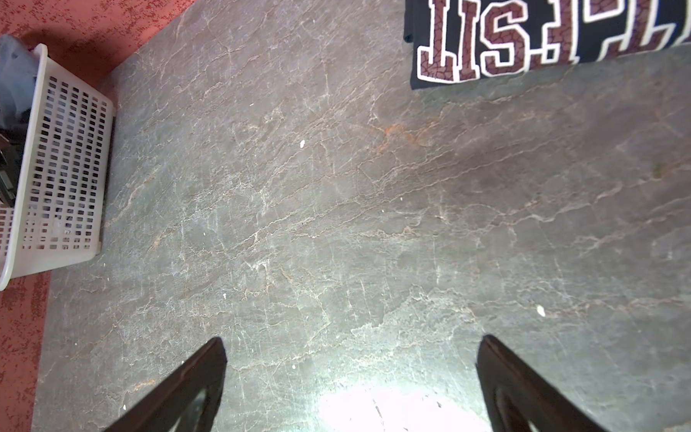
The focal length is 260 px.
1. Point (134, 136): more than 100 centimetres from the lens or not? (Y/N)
N
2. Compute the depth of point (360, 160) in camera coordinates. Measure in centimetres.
The camera is 23.9 centimetres from point (360, 160).
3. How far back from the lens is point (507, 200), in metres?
0.179 metres or so.
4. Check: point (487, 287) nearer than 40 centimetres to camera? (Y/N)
Y
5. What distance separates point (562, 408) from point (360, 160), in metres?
0.201 metres
